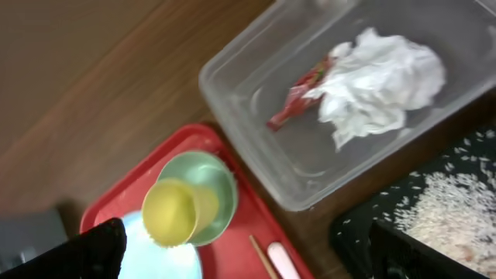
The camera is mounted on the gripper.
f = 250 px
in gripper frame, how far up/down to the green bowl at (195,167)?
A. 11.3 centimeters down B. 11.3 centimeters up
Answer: A. 11.3 centimeters down
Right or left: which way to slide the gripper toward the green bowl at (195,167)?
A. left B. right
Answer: A. left
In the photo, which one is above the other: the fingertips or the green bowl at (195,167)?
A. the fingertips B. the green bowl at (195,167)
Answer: B. the green bowl at (195,167)
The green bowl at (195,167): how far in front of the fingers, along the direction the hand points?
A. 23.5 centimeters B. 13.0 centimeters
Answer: A. 23.5 centimeters
